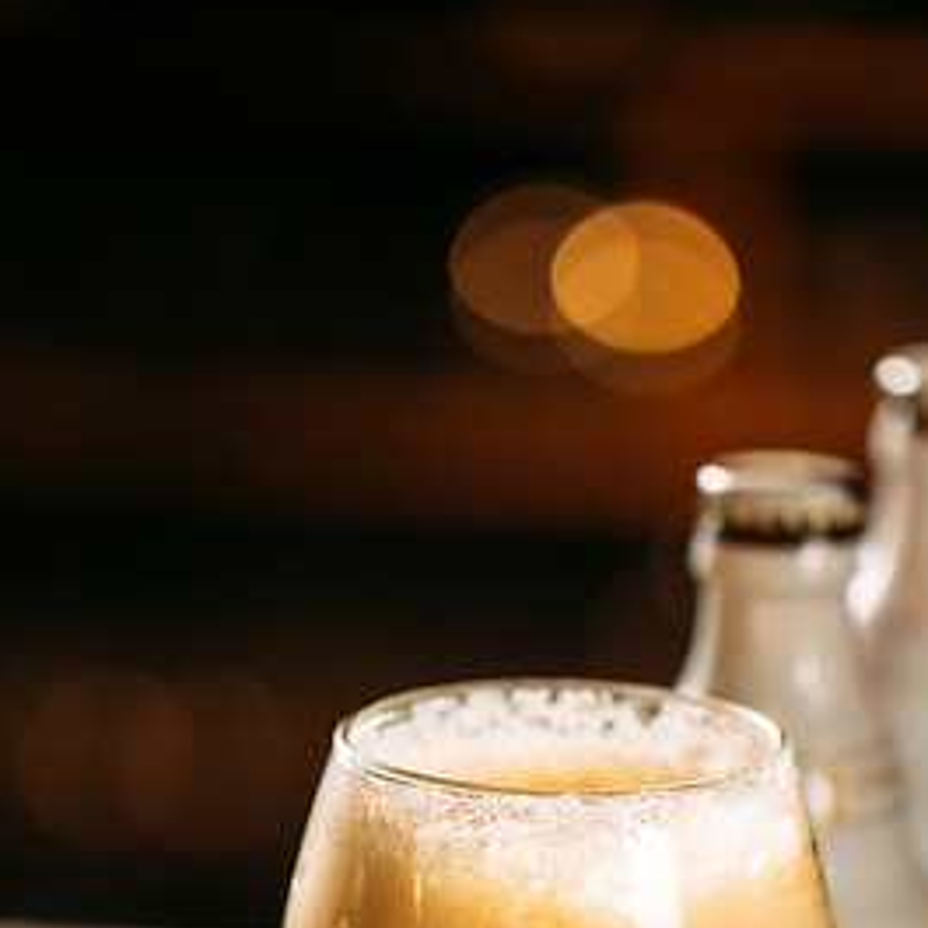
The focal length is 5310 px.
What depth does the camera see the beer foam at?
1: 2.224 metres
2: 1.332 metres
3: 3.713 metres
4: 0.798 metres
4: 0.798 metres
